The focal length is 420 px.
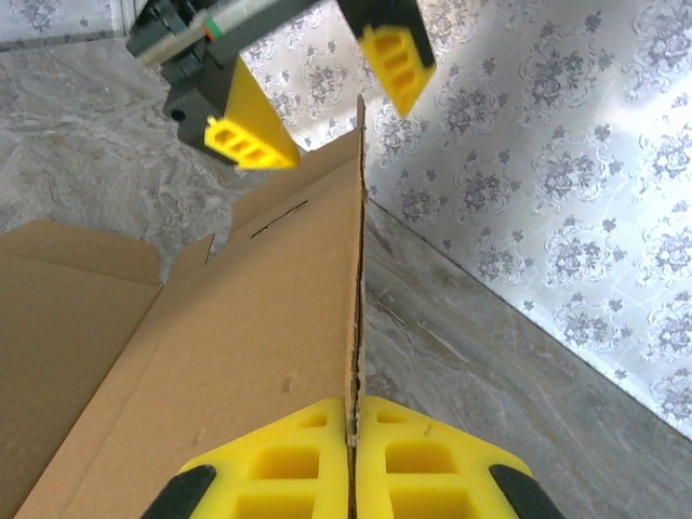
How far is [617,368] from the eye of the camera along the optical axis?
449mm

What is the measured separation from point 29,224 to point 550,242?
501mm

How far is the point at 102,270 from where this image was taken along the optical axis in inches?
14.47

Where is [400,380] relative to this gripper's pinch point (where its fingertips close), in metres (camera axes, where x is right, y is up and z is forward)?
(0.048, -0.075, 0.296)

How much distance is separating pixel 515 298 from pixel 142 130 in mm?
493

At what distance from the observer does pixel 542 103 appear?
1.234 feet

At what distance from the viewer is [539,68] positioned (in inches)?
14.36

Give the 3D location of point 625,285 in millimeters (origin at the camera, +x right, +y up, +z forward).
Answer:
(269, -25, 405)

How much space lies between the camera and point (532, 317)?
0.485 metres

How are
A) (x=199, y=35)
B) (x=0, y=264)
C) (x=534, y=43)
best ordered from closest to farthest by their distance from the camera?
(x=199, y=35)
(x=0, y=264)
(x=534, y=43)

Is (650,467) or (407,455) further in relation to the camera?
(650,467)

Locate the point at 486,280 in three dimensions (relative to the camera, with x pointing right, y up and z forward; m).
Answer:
(0.165, -0.024, 0.502)

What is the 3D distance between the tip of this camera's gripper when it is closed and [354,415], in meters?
0.014

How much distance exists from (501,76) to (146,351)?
14.86 inches

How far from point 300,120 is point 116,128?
0.225 meters

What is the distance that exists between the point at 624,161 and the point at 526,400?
237 mm

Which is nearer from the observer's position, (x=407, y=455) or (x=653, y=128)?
(x=407, y=455)

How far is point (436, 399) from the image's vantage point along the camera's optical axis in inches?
15.18

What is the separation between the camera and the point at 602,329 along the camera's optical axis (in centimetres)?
44.0

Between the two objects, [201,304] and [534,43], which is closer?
[201,304]

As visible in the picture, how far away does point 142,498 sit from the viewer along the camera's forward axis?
176 millimetres

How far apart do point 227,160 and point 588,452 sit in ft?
1.344

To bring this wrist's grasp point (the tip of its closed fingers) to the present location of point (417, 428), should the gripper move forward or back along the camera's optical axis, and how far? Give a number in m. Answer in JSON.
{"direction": "back", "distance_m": 0.018}

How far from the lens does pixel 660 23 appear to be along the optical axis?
1.001 feet

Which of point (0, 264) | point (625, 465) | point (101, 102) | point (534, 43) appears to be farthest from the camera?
point (101, 102)

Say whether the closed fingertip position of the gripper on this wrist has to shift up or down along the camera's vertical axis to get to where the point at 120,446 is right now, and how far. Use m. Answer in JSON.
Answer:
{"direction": "down", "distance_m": 0.061}

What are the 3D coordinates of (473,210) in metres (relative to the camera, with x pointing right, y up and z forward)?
(0.140, 0.055, 0.469)
